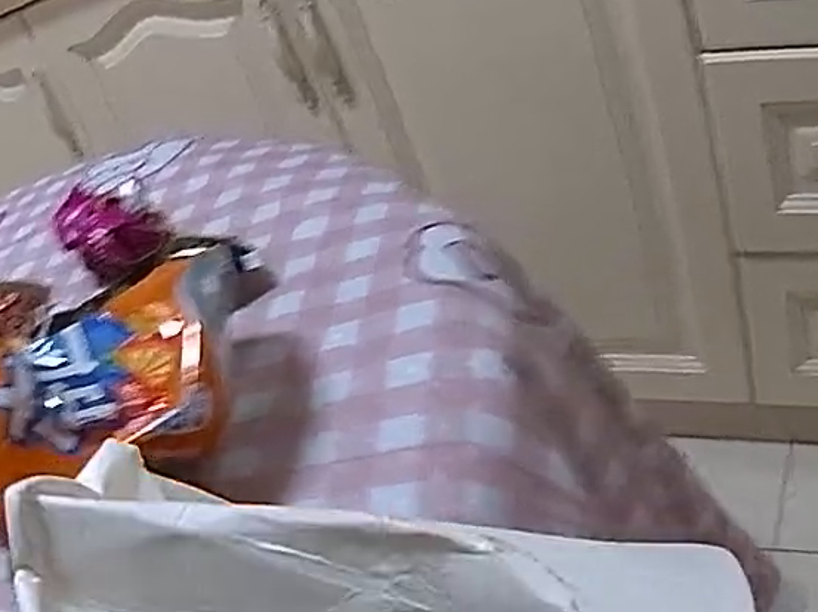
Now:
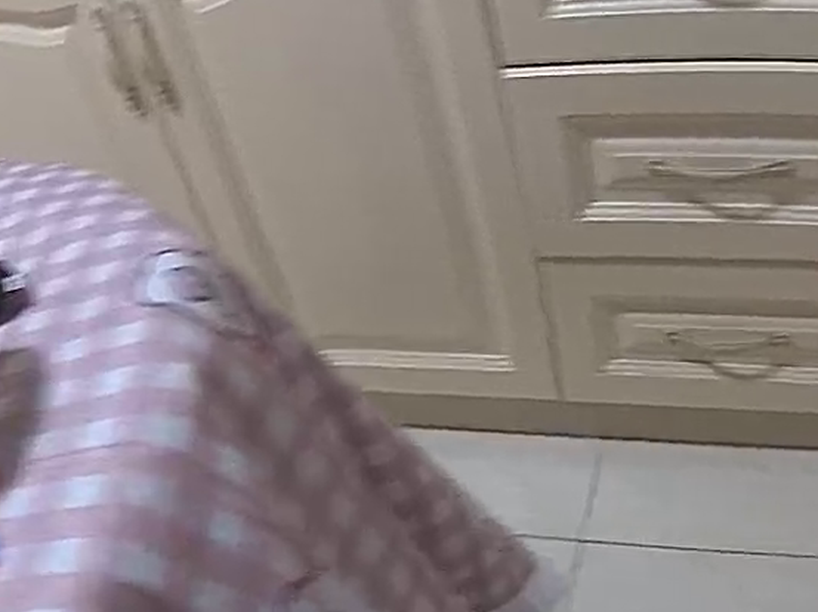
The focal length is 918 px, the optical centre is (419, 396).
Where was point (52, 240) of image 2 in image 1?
[286, 216]
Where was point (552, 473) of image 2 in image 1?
[741, 479]
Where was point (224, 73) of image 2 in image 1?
[402, 62]
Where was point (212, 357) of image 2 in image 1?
[516, 343]
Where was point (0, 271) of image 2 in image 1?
[235, 247]
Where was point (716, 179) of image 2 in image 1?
out of view
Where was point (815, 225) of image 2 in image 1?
out of view
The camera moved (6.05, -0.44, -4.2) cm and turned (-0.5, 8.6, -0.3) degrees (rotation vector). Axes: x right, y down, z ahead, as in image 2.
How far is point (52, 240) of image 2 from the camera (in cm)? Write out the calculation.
In image 1: (286, 216)
Lens distortion: too large to triangulate
Depth ≈ 38.2 cm
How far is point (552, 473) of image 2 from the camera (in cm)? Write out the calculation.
In image 1: (741, 479)
Lens distortion: too large to triangulate
Depth ≈ 116.0 cm
